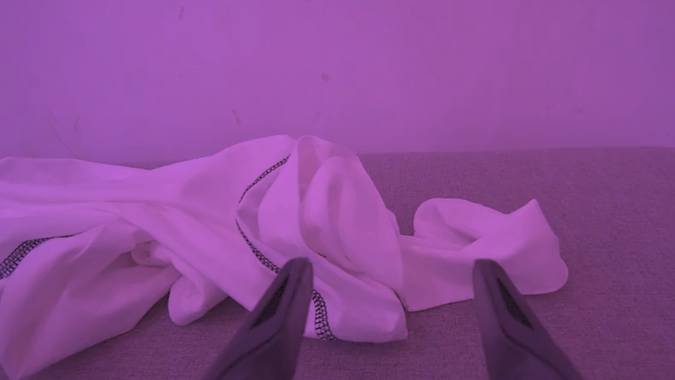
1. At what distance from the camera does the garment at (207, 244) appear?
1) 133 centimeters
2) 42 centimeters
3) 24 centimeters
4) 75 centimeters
3)
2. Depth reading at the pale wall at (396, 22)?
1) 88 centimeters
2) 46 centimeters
2)
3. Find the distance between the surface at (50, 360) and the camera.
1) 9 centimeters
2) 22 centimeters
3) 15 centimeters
2)
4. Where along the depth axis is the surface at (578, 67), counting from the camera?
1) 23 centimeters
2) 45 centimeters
2)
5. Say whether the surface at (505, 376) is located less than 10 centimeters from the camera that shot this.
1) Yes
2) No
1)
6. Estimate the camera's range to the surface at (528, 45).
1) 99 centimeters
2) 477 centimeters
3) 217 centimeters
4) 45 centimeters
4)
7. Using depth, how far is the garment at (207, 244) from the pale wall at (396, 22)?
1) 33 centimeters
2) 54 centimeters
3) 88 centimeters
1)
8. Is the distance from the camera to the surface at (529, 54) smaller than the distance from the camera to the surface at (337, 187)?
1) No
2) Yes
1)
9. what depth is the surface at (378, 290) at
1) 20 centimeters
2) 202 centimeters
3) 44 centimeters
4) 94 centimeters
1)
